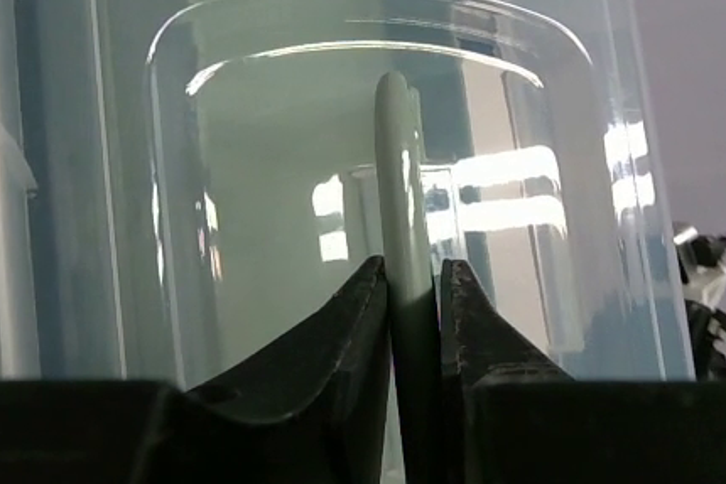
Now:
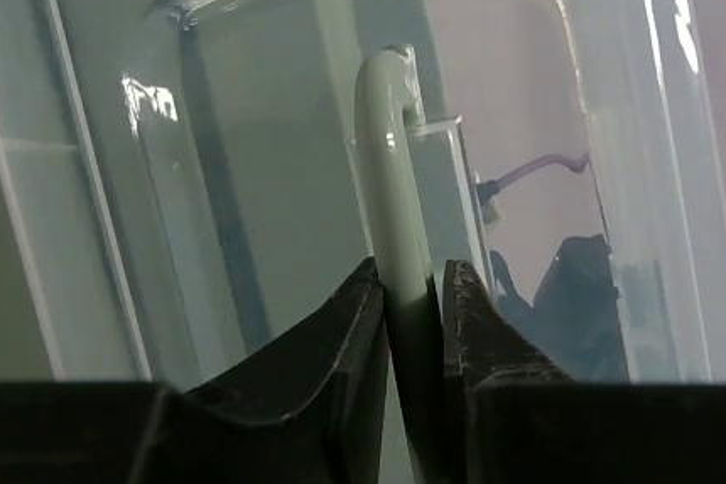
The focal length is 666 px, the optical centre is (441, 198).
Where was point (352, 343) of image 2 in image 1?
on the gripper
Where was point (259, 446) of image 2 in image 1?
on the gripper
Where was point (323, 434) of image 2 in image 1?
on the gripper
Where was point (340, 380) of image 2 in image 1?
on the gripper
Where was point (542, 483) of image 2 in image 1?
on the gripper
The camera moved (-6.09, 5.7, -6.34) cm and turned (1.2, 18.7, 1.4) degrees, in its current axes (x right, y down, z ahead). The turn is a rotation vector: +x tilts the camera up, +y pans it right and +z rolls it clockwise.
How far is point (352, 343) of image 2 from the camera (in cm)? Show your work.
Same point in image 1: it moves with the camera, so can't triangulate
Depth by eye ≈ 9.5 cm
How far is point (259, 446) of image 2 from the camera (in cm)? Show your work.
Same point in image 1: it moves with the camera, so can't triangulate
Depth by eye ≈ 4.7 cm
